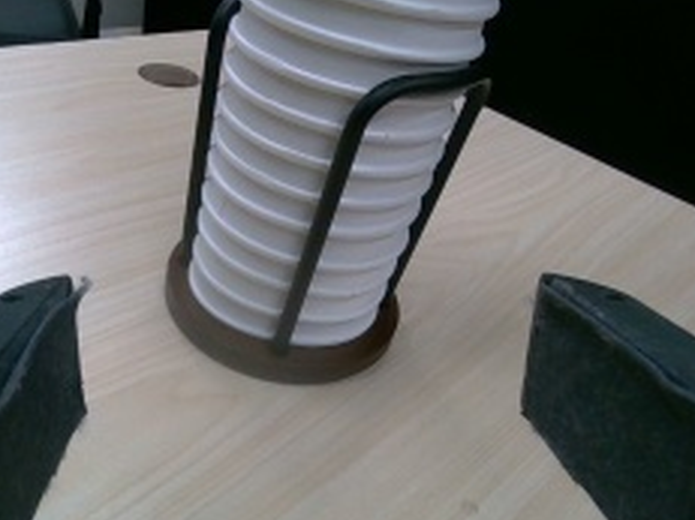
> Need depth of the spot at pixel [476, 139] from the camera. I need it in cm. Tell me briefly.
Looks like 54.4 centimeters.
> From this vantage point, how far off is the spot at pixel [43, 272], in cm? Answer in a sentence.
The depth is 27.3 centimeters.
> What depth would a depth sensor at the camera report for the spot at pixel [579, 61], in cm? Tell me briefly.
76.7 centimeters from the camera.
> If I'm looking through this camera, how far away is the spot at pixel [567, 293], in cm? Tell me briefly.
About 9.8 centimeters from the camera.
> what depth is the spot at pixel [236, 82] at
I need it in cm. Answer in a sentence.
Its depth is about 22.1 centimeters.
